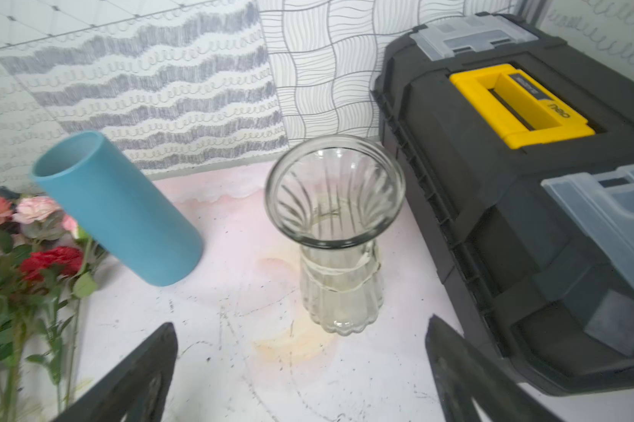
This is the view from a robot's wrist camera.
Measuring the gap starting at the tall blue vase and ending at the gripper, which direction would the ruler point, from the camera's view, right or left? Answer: right
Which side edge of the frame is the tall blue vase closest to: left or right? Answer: left
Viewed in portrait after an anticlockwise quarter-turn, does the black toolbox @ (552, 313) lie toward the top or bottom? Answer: top
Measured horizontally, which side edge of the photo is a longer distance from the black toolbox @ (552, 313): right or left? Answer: left
